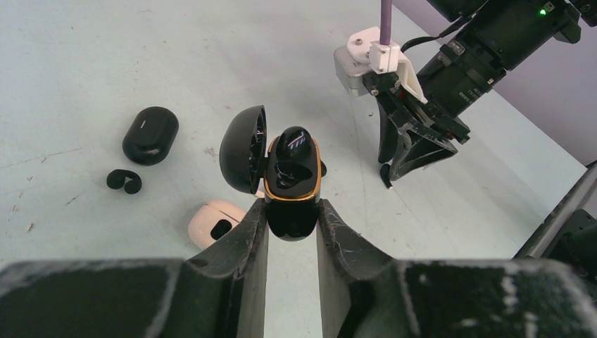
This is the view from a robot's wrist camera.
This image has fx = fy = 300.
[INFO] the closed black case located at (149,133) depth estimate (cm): 27
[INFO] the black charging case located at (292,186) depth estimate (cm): 12
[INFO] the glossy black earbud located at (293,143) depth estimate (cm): 13
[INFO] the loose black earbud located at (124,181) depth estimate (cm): 26
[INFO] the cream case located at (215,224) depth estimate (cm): 24
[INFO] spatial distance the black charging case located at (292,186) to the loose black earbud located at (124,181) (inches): 8
